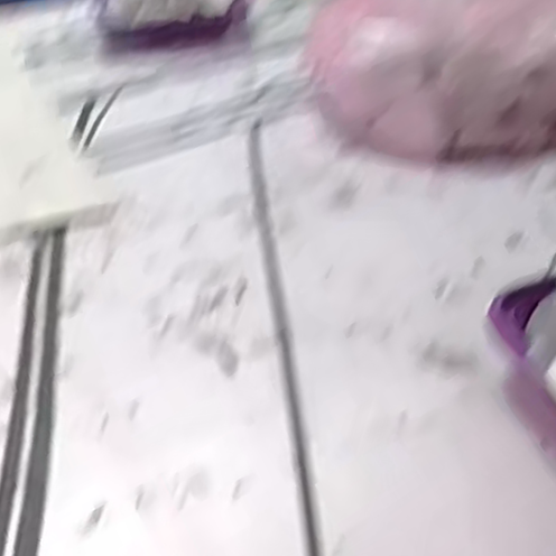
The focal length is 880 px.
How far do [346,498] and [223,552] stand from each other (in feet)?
0.245

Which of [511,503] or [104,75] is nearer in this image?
[511,503]

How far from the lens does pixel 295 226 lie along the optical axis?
2.212 ft

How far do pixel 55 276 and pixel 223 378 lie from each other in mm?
170

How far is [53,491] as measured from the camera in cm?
47.3

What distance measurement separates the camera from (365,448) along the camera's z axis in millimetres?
495

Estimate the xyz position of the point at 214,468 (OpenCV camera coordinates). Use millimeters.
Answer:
(-35, 105, 484)

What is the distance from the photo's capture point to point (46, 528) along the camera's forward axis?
453 millimetres

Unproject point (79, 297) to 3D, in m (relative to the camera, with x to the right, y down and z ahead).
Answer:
(-0.140, 0.014, 0.615)

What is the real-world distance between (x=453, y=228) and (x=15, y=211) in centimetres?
34.7

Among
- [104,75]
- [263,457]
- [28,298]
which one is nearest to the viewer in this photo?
[263,457]

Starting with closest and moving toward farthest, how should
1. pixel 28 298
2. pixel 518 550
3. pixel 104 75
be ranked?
pixel 518 550, pixel 28 298, pixel 104 75

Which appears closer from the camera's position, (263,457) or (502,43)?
(263,457)

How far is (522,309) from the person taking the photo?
0.522 m

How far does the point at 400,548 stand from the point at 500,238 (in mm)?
295

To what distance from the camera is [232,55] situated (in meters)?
0.965

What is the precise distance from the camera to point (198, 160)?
2.523 feet

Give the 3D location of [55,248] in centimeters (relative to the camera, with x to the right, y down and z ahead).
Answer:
(-16.8, -2.2, 66.1)

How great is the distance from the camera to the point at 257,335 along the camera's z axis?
1.878ft

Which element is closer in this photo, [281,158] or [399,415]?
[399,415]

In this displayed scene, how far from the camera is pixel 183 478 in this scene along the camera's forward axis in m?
0.480

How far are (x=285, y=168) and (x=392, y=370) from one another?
266 millimetres

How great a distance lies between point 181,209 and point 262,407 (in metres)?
0.239
